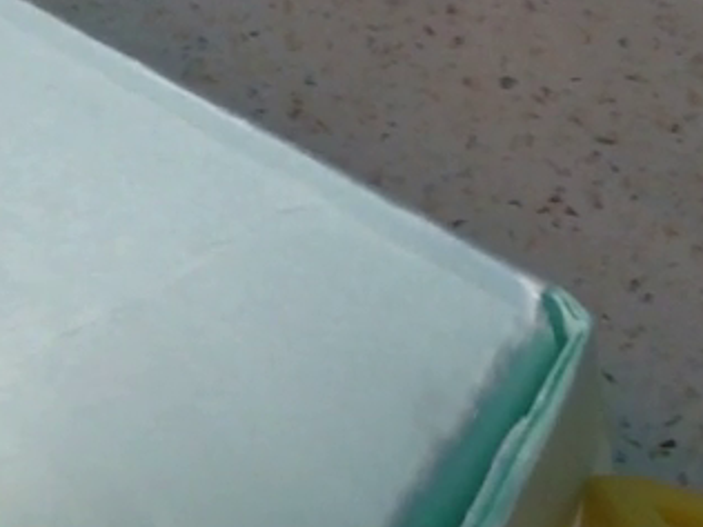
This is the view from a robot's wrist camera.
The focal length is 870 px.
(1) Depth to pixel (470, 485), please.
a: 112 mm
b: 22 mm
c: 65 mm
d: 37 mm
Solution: c
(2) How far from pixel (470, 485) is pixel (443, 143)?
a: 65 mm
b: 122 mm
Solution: b
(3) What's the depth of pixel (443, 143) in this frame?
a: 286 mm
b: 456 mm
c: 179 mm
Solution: c
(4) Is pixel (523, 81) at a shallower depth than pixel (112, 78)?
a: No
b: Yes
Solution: a
